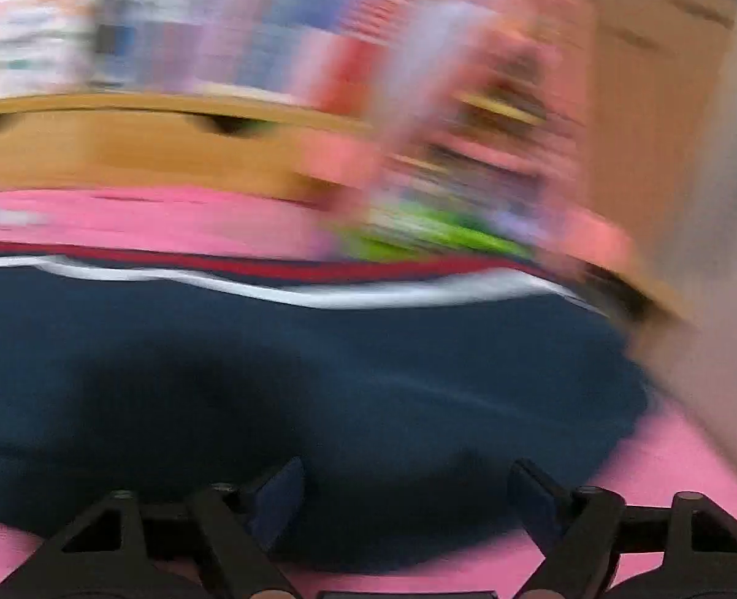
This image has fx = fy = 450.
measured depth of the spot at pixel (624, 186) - 0.318 meters.
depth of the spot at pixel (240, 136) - 0.360 meters.
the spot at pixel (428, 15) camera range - 0.344 meters.
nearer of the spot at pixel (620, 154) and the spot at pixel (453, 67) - The spot at pixel (453, 67).
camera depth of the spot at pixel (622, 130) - 0.314 meters.
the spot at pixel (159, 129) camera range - 0.330 meters.
